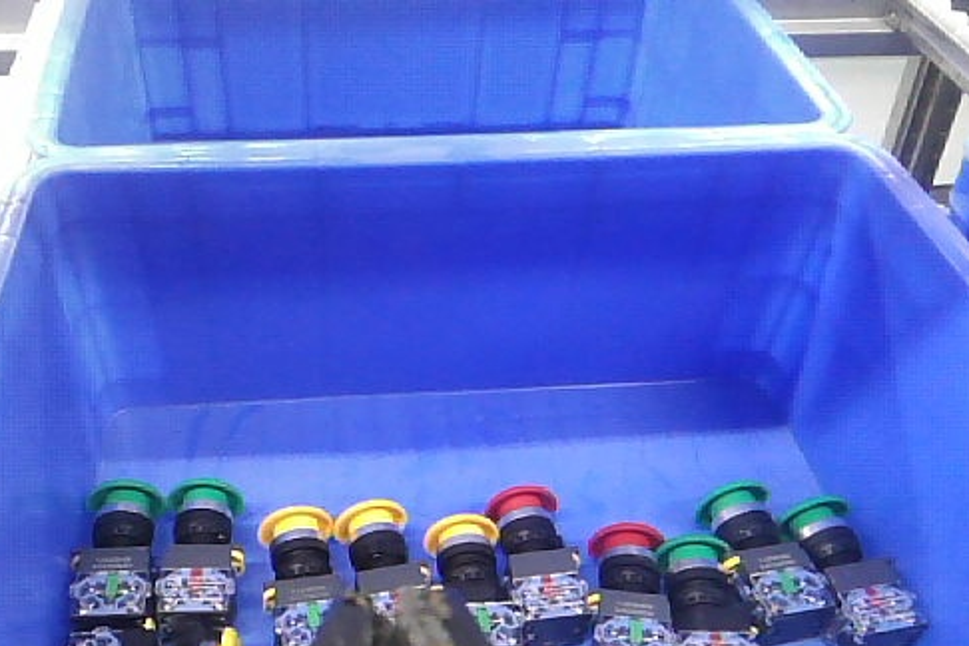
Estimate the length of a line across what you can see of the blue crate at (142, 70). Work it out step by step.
Physical size: about 42.4 cm
Edges: (46, 76), (798, 53)
Size in pixels = sqrt((798 - 46)^2 + (76 - 53)^2) = 752 px
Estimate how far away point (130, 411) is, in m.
0.57
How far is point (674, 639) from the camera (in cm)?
44.3
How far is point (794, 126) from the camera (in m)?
0.51
